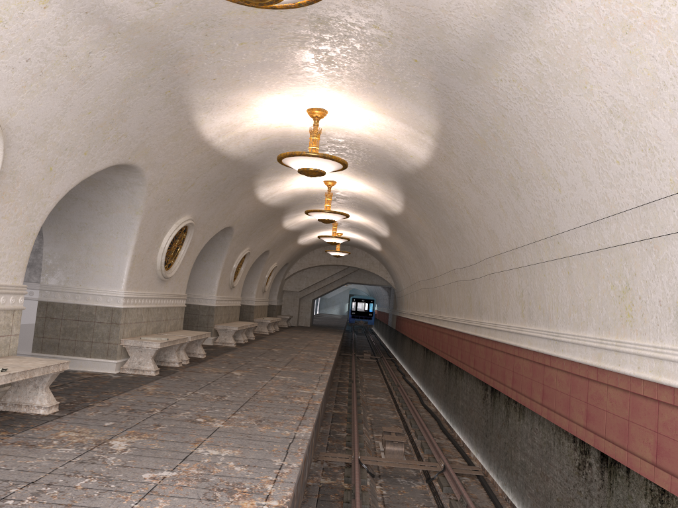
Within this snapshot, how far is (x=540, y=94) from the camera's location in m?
4.74

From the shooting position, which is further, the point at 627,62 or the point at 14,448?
the point at 14,448

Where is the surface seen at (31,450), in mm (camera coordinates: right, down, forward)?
(-2365, 1510, 4515)

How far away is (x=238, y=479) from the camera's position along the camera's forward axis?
4.23 metres

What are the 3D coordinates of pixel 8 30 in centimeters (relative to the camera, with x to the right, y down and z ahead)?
(-244, -165, 432)

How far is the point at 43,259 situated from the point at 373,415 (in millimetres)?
7777

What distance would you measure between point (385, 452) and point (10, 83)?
746 centimetres

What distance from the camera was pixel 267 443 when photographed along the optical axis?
535 cm

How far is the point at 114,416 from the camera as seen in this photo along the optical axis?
5905 millimetres

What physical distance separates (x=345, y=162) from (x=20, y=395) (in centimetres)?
476

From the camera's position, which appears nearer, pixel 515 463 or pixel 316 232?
pixel 515 463

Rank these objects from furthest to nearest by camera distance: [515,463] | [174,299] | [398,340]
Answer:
[398,340]
[174,299]
[515,463]

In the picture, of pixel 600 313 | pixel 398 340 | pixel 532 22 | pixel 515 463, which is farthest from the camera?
pixel 398 340

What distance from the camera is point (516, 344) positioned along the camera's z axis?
292 inches

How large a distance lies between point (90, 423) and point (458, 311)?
7.81m

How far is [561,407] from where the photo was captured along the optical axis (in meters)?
5.82

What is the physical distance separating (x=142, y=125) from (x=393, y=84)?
2962 millimetres

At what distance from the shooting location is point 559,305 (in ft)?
19.8

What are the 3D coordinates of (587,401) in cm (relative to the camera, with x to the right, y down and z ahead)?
(220, 130, 520)

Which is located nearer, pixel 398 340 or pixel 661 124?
pixel 661 124

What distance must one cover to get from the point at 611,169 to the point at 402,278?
18330 mm

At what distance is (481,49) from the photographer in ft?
16.1

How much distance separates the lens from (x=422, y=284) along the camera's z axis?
17.1 meters
